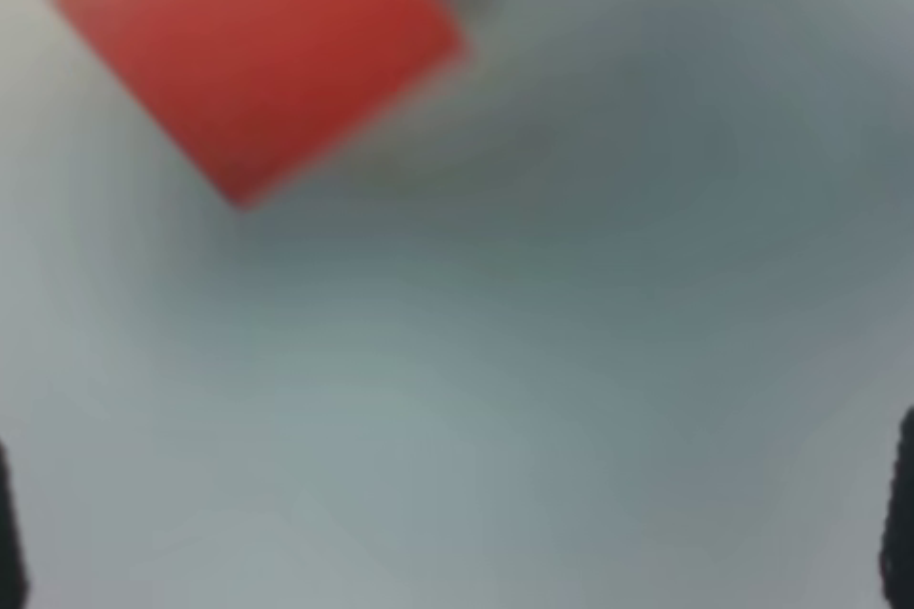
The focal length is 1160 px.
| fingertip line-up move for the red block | left by 2 centimetres and up by 3 centimetres |
